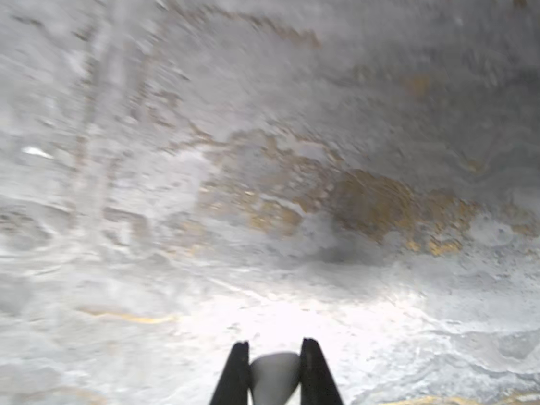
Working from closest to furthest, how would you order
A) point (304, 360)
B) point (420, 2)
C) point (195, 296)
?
point (304, 360) < point (420, 2) < point (195, 296)

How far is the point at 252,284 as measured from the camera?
0.158 meters

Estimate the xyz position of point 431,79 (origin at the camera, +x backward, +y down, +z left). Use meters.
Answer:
(-0.133, -0.050, -0.069)

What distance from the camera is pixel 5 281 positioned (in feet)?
0.603

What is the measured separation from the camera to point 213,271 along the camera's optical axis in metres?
0.161

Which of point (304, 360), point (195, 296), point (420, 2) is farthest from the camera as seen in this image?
point (195, 296)

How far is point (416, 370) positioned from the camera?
149 mm

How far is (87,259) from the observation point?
0.173 m

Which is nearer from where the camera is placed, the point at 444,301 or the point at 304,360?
the point at 304,360

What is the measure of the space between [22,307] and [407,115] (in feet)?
0.721

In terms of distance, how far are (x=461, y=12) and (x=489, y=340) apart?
13.2 centimetres

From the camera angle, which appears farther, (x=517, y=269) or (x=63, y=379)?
(x=63, y=379)

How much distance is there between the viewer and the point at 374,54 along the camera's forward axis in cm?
13.6

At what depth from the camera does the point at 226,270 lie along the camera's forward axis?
0.524 ft

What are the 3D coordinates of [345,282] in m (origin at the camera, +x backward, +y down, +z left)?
(-0.150, 0.034, -0.035)

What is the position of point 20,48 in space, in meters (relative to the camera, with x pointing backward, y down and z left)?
(-0.166, -0.075, 0.130)

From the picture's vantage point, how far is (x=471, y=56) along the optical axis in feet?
0.425

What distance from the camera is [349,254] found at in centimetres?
14.8

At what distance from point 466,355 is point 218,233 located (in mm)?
122

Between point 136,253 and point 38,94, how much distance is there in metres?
0.093

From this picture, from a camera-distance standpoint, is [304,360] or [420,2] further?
[420,2]

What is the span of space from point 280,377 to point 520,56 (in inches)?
5.76

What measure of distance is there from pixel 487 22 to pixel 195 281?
17.0 cm
